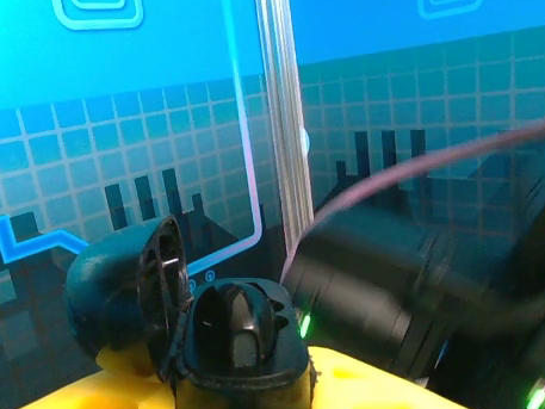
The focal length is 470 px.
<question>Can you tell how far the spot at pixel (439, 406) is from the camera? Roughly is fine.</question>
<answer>~7 centimetres</answer>
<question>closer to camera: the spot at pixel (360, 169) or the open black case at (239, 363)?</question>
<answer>the open black case at (239, 363)</answer>
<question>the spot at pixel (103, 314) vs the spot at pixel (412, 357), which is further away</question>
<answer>the spot at pixel (412, 357)</answer>
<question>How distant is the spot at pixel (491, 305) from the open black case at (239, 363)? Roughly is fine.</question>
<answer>~12 centimetres</answer>
